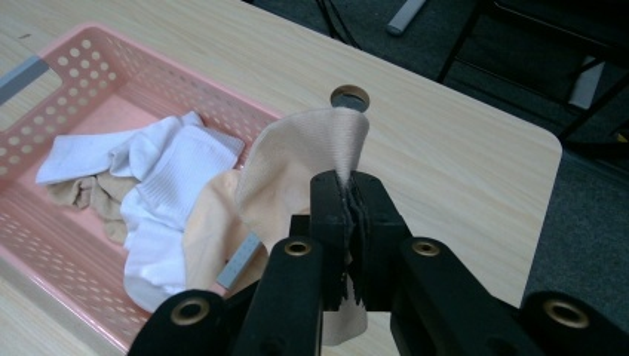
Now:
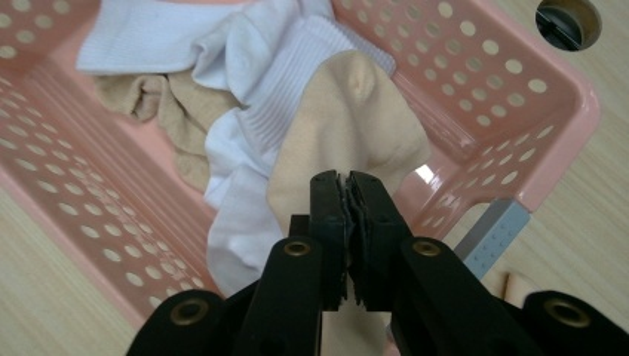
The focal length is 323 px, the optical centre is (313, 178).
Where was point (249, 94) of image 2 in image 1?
[147, 175]
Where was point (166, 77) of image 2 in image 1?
[95, 177]
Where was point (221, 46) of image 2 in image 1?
[126, 152]
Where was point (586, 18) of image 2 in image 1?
[362, 97]
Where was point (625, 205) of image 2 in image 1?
[404, 197]
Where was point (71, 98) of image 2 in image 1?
[31, 204]
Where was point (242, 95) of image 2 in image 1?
[141, 176]
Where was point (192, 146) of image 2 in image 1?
[113, 215]
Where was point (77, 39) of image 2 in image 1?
[37, 166]
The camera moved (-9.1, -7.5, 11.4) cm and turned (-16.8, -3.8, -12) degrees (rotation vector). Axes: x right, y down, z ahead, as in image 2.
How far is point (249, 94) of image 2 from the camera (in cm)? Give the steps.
Match in image 1: (147, 175)
Lens distortion: small
Without the rotation = (147, 175) rotated by (16.8, 3.8, 12) degrees = (178, 45)
Disparity in x = 178 − 249 = -71 px
Pixels from centre = 178 − 313 = -135 px
Depth = (focal length × move right − pixels from centre × move ahead) ÷ disparity = (323 × (-9.1) − (-135) × 11.4) ÷ (-71) = (-2939.3 − (-1539)) ÷ (-71) = -1400.3 ÷ (-71) = 19.7 cm
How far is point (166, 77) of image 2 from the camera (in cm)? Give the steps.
Match in image 1: (95, 177)
Lens distortion: small
Without the rotation = (95, 177) rotated by (16.8, 3.8, 12) degrees = (127, 37)
Disparity in y = 37 − 77 = -40 px
Pixels from centre = 37 − 178 = -141 px
Depth = (focal length × move down − pixels from centre × move ahead) ÷ disparity = (323 × (-7.5) − (-141) × 11.4) ÷ (-40) = (-2422.5 − (-1607.4)) ÷ (-40) = -815.1 ÷ (-40) = 20.4 cm
